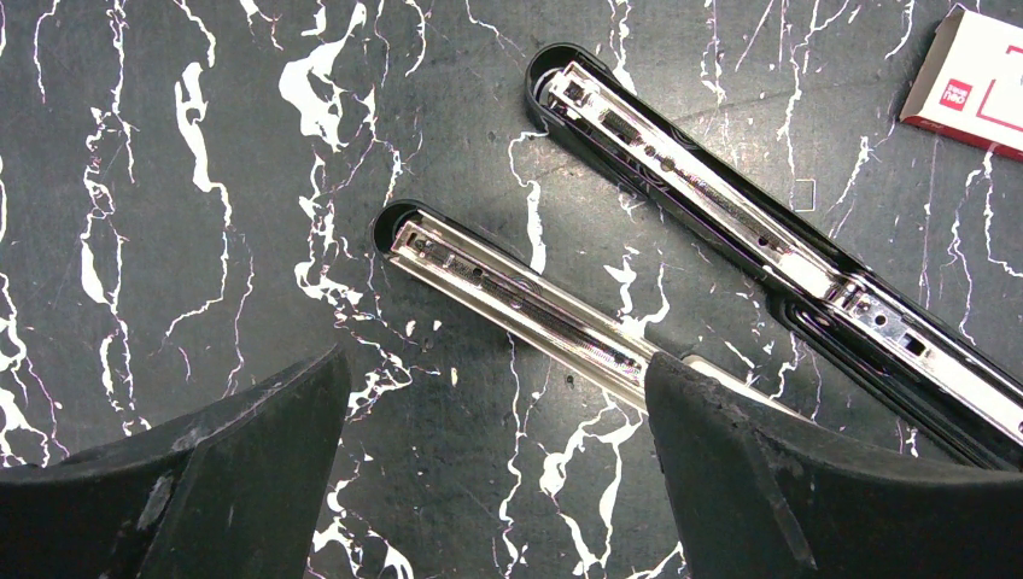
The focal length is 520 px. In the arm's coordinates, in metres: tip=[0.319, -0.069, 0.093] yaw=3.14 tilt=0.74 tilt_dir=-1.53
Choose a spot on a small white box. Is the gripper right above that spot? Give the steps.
Small white box: pixel (964, 103)
Spot straight below the gripper: (501, 320)
Gap right in the image ~ 0.174 m
Gap up in the image ~ 0.083 m
Image right, in the arm's axes = (cos(yaw), sin(yaw)) = (cos(3.14), sin(3.14)) = (-1.000, 0.002)
Image up, in the arm's axes = (-sin(yaw), cos(yaw)) = (-0.002, -1.000)
Move = gap right * image right + gap up * image up = 0.174 * (-1.000, 0.002) + 0.083 * (-0.002, -1.000) = (-0.174, -0.083) m
Target = tip + move = (0.319, -0.069) + (-0.174, -0.083) = (0.145, -0.152) m
Length of the move = sqrt((-0.174)**2 + (-0.083)**2) = 0.193 m
Lined up (within 0.02 m)? 0.193 >= 0.02, so no
